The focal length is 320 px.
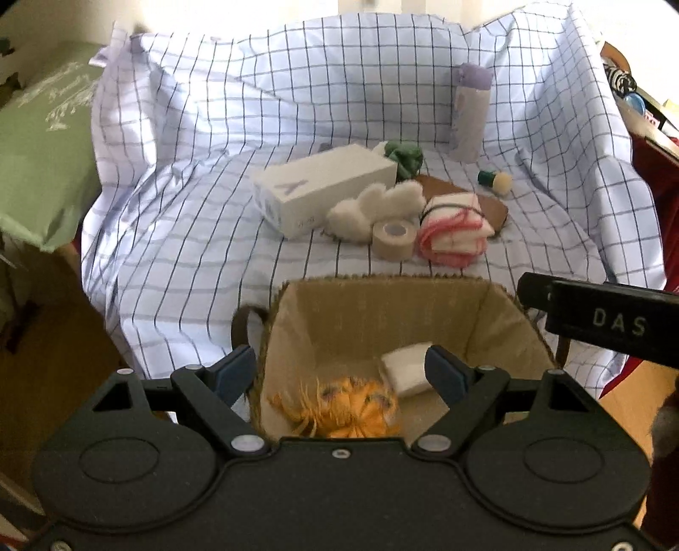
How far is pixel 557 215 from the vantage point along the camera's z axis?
387mm

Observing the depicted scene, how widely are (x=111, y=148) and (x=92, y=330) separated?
101.5 centimetres

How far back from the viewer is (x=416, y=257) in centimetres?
34.7

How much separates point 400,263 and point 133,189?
391 mm

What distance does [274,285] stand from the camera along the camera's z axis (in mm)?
324

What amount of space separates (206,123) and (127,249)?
0.989 feet

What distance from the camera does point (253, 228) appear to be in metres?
0.390

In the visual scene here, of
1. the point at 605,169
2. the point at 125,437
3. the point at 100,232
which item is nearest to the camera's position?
the point at 125,437

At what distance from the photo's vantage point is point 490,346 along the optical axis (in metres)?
0.297

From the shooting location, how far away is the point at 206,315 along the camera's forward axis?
31.1 cm

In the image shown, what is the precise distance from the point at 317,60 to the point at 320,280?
43.7 cm

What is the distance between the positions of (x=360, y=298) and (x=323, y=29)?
494 millimetres

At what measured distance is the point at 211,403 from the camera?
73 mm

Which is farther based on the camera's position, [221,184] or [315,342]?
[221,184]

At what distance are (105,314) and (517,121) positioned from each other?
79.7 centimetres

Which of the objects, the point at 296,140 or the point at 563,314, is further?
the point at 296,140

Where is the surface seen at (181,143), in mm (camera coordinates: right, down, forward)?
(-299, -247, 495)

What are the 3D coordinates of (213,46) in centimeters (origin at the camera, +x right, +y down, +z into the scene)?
(-25.2, -44.9, 45.7)

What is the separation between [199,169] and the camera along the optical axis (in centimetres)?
49.7

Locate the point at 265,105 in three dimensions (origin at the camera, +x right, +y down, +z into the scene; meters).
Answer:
(-0.143, -0.316, 0.513)

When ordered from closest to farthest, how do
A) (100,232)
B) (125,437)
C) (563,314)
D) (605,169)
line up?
(125,437) → (563,314) → (605,169) → (100,232)

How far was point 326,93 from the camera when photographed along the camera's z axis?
0.528 meters
